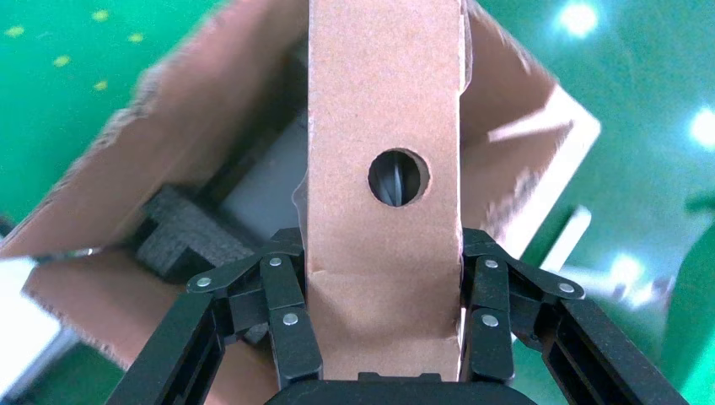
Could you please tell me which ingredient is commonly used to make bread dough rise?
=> Yeast
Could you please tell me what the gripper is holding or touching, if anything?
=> A brown cardboard piece with a round hole
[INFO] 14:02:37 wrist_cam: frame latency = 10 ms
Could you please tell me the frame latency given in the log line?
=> The frame latency is 10 ms.
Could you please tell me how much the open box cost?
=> I'm sorry, but I can't tell its price from a photo.
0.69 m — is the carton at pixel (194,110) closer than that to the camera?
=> yes
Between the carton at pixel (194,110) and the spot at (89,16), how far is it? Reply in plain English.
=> The distance from the spot at (89,16) to the carton at pixel (194,110) is 0.254 m.
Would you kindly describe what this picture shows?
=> A black two-jawed gripper holds a brown cardboard piece with a round hole above an open cardboard box containing dark items, on a shiny green surface.
